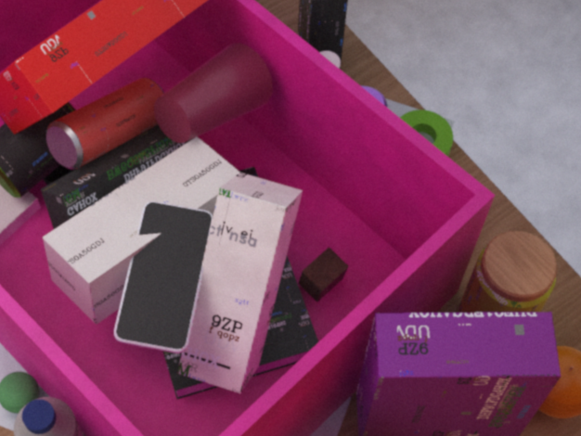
**Question:** Give the depth of the point at x=267, y=107 relative to the camera. I need it in centimetres. Roughly is fine.
**Answer:** 126cm

**Question:** Report the point-to-point distance between the point at x=164, y=402 and the point at x=452, y=50. I need it in centimetres. Roughly is fine.
**Answer:** 122cm

**Question:** what depth is the point at x=452, y=410 at
I need it in centimetres. Roughly is fine.
**Answer:** 104cm

**Question:** What distance separates the point at x=164, y=402 from the camera, in centimetres? Roughly is fine.
**Answer:** 116cm

**Question:** When you look at this photo, can you tell me which of the two, the point at x=53, y=169 or the point at x=452, y=50, is positioned farther away from the camera that took it?
**Answer:** The point at x=452, y=50

**Question:** Kindly provide the distance between the point at x=452, y=410 and the point at x=267, y=107. I need it in centimetres. Roughly is fine.
**Answer:** 41cm

